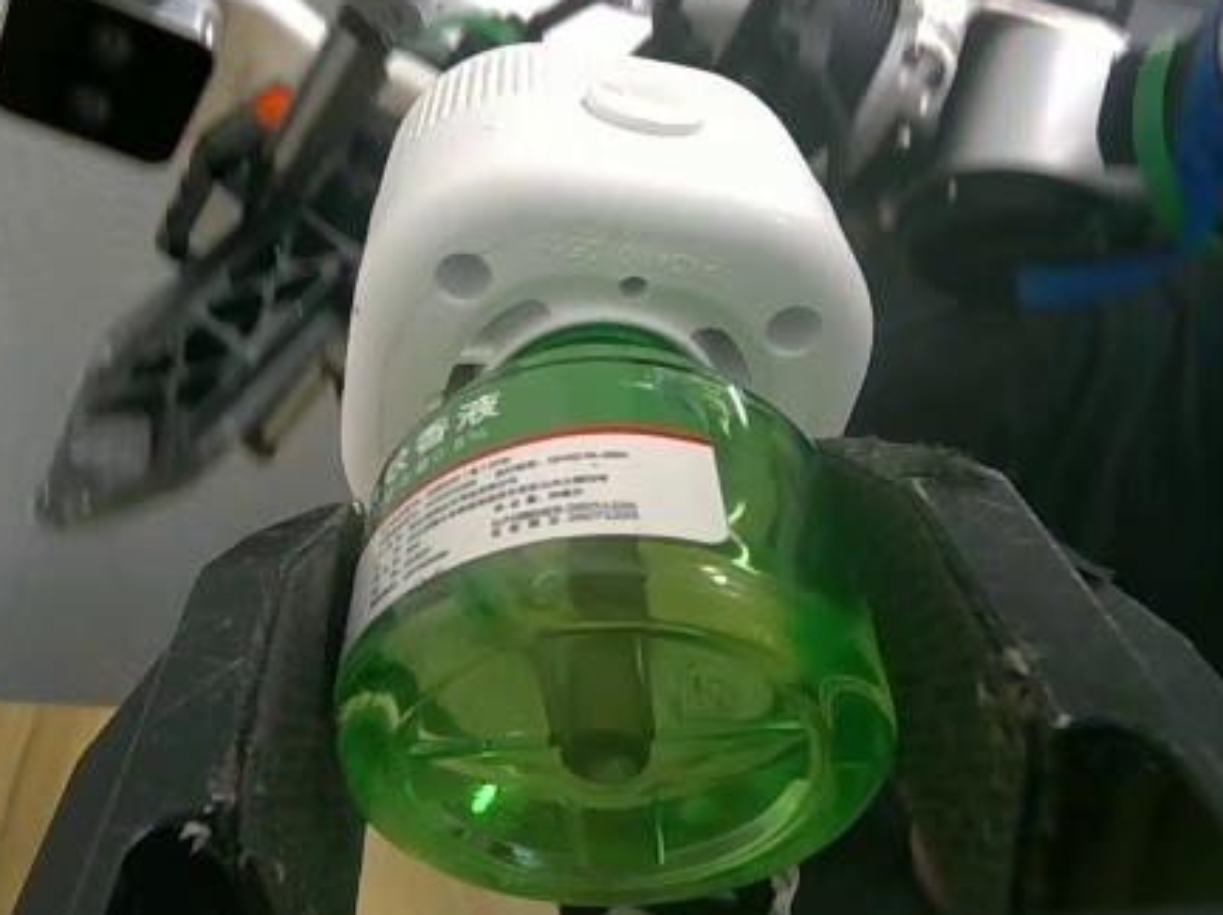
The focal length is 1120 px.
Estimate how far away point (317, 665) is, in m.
0.084
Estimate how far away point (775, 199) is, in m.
0.112
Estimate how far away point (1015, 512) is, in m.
0.079
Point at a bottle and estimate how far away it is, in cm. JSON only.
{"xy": [600, 642], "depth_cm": 8.1}
